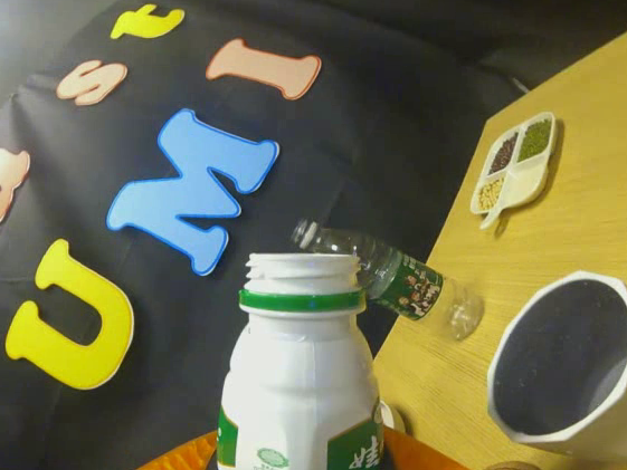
How much distance separates the camera from the divided snack dish @ (516, 165)?
=> 0.433 m
Point (73, 288) is how far from the camera?
=> 0.671 m
In this photo, does point (243, 173) lie less than 0.5 m from the point the shot was taken from? (Y/N)
=> N
Find the depth of point (122, 191).
=> 0.740 m
What is the depth value of point (332, 461)?
=> 0.084 m
Q: distance between point (73, 288) and point (132, 121)?
=> 0.476 m
Next, the distance between point (266, 31) and the divided snack dish @ (516, 165).
=> 0.818 m
Report the depth value at point (266, 31).
=> 0.886 m
